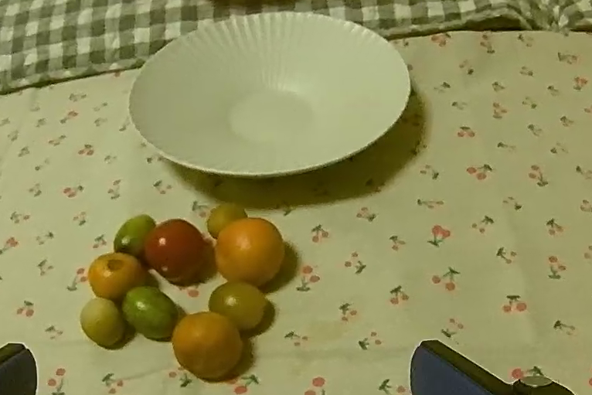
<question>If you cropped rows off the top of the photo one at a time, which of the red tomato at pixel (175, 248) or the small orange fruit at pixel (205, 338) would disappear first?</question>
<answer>the red tomato</answer>
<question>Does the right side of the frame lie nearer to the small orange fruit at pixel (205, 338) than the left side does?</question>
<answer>no</answer>
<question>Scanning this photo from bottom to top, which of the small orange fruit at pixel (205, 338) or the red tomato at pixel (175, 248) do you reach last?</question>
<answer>the red tomato</answer>
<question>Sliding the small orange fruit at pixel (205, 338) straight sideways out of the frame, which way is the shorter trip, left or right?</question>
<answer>left</answer>
